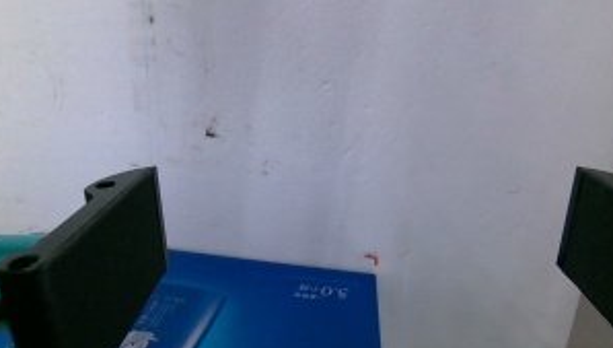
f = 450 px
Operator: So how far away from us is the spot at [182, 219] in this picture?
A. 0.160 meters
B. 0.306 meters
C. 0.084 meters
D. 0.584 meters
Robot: B
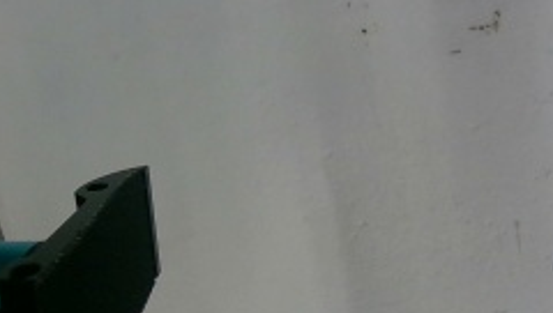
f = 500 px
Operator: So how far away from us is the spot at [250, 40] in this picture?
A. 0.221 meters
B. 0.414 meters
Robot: A
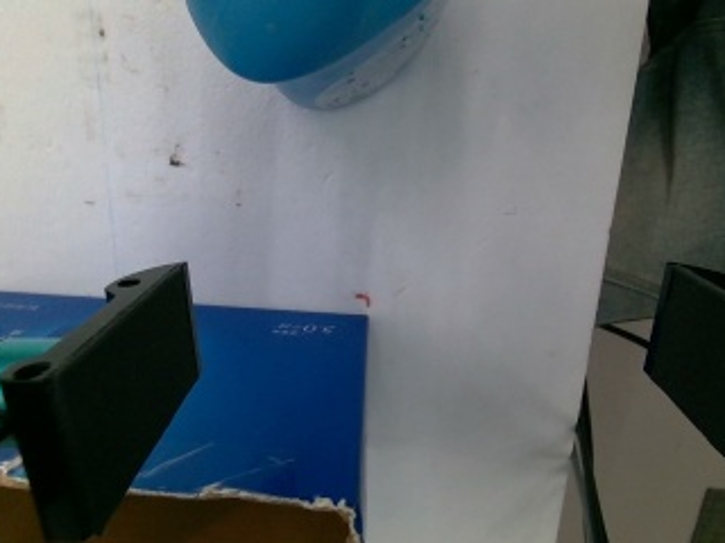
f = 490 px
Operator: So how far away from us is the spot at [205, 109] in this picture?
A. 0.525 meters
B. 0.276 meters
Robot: B
